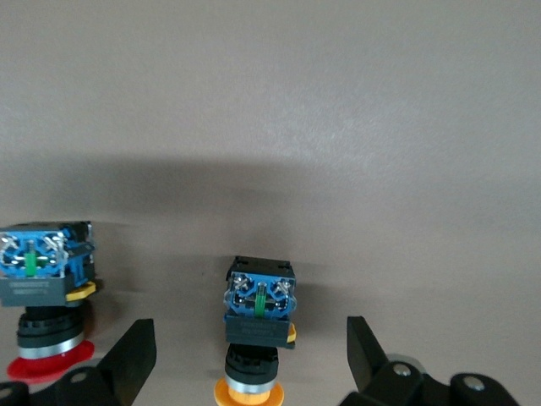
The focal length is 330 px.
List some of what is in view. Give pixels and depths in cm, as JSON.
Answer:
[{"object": "yellow button", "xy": [258, 329], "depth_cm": 17.4}]

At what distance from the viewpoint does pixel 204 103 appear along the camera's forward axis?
0.591 feet

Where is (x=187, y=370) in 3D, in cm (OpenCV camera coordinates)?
(-5.3, 10.4, 20.4)

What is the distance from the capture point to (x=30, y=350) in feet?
0.544

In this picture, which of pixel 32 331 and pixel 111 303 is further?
pixel 111 303

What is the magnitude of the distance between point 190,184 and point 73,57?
91mm

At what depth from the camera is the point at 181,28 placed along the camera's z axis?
174mm

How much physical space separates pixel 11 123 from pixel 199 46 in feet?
0.366

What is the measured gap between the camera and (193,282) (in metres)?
0.196

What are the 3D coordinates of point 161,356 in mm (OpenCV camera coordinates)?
(-69, 94, 202)

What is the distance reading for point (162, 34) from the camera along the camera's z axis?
0.570 ft

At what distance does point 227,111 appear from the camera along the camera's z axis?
0.181 metres

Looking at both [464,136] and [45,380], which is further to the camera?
[464,136]

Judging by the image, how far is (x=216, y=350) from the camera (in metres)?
0.203

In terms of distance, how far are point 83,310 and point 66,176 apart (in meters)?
0.080

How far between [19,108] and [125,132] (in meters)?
0.057

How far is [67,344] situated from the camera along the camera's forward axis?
0.567 feet

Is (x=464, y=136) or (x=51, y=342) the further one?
(x=464, y=136)
